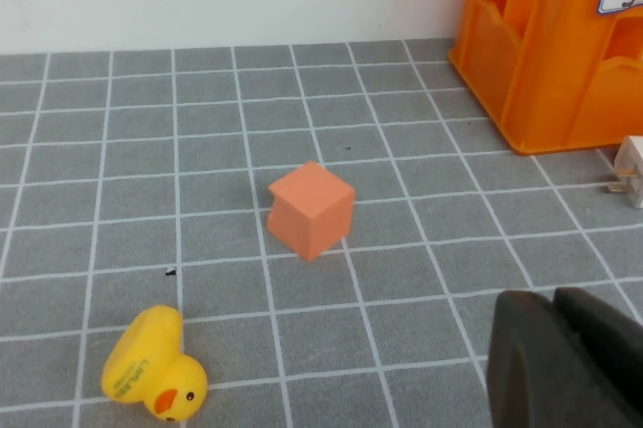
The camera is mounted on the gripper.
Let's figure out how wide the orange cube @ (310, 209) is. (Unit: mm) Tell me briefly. 55 mm
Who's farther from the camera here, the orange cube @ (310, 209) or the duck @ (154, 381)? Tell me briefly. Probably the orange cube.
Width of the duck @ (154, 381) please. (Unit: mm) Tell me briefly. About 45 mm.
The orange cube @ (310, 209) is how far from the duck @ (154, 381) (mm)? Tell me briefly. Straight line: 125 mm.
